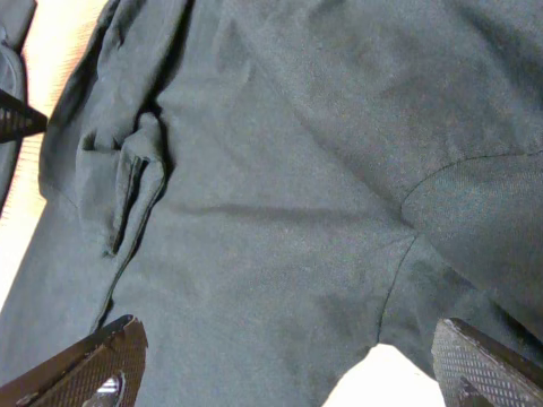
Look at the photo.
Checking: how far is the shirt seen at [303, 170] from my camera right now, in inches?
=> Around 8.3 in.
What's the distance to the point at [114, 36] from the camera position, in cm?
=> Around 32.6 cm.
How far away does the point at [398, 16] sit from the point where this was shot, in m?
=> Around 0.188 m.
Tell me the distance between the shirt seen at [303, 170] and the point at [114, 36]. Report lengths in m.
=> Around 0.232 m.
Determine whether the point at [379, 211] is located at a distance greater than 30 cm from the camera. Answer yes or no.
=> No.
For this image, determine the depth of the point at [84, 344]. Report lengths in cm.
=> Around 7.6 cm.
